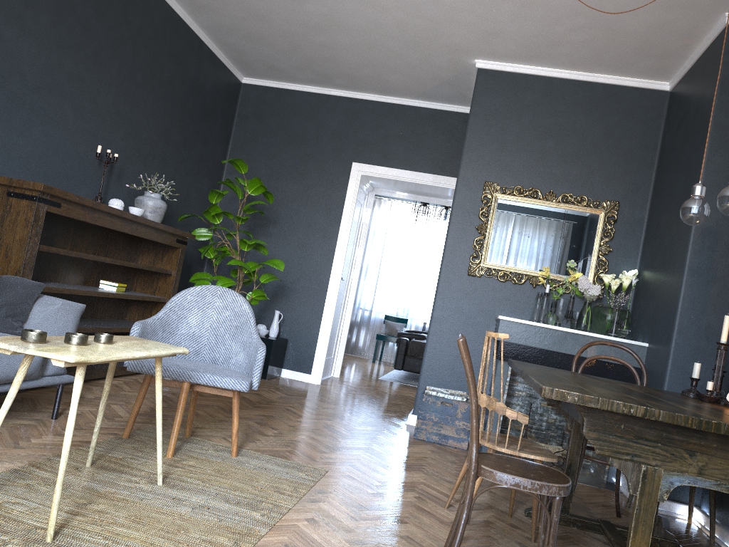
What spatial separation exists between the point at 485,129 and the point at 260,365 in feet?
9.97

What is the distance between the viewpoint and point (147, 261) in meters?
5.25

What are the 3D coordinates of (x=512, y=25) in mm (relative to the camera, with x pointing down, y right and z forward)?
(-1824, 1044, 4460)

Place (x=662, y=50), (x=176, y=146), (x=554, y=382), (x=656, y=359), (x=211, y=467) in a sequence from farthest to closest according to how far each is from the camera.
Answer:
(x=176, y=146) → (x=662, y=50) → (x=656, y=359) → (x=211, y=467) → (x=554, y=382)

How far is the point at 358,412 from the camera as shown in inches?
203

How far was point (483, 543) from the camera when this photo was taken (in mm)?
2561

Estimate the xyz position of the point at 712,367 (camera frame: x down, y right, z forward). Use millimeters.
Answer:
(495, 2046, 3706)

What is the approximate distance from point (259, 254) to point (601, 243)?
3.37 meters

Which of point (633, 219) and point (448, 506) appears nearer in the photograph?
point (448, 506)

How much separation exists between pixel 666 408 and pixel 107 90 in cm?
421

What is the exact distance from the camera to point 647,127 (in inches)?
194

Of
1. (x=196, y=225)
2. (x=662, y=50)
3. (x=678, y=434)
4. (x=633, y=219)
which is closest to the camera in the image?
(x=678, y=434)

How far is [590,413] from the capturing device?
1.91 meters

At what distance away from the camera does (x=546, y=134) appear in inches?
198

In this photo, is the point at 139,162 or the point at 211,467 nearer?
the point at 211,467

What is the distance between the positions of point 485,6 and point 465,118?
2.06 m

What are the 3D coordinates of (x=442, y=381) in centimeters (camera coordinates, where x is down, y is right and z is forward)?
(78, 62, 504)

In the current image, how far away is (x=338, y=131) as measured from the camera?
6.51 meters

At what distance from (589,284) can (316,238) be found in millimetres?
2901

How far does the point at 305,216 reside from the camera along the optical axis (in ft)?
21.3

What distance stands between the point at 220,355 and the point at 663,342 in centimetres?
268

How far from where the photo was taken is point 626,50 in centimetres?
450

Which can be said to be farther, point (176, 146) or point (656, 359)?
point (176, 146)
